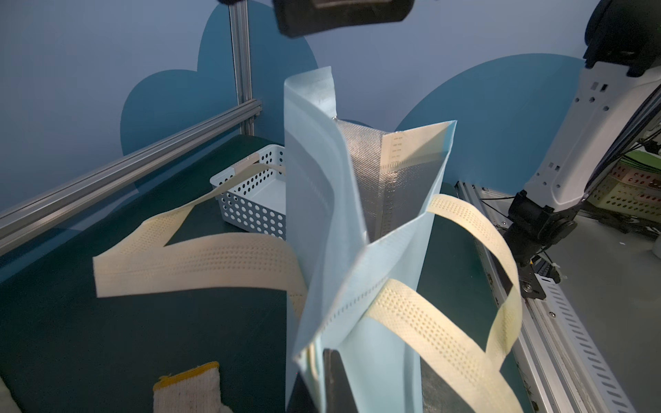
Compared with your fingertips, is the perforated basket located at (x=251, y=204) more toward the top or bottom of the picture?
Top
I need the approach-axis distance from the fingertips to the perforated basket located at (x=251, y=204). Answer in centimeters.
29.9cm
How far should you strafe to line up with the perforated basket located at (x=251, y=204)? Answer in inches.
Left 5.0in
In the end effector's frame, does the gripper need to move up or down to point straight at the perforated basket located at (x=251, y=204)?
Down
